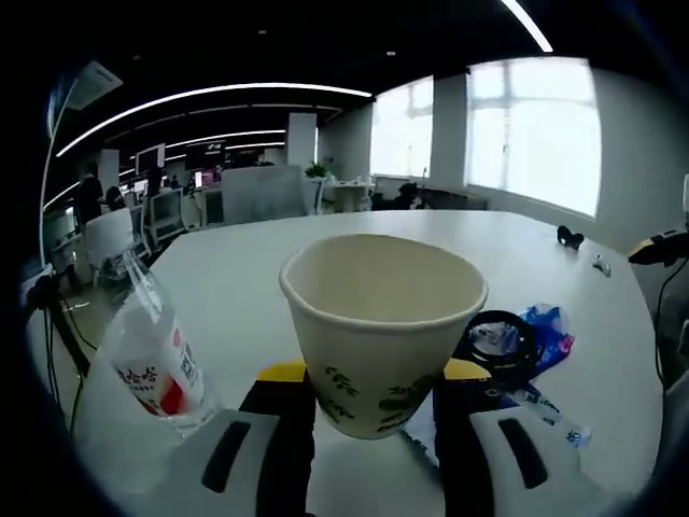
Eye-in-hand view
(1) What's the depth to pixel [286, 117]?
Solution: Looks like 458.7 centimetres.
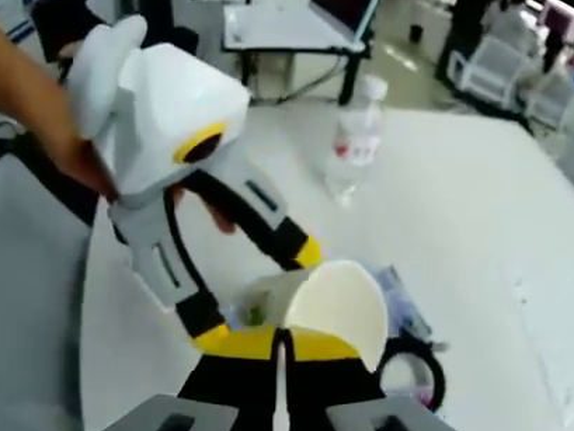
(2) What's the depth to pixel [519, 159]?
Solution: Looks like 61.5 centimetres.
